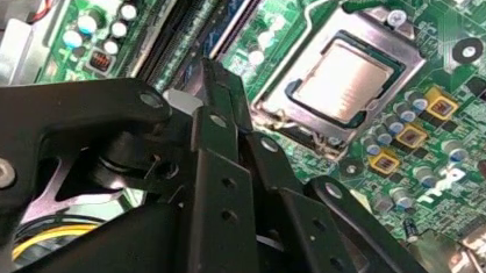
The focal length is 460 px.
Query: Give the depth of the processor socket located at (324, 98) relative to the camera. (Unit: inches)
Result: 8.0 inches
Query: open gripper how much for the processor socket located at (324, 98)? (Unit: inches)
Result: 2.6 inches
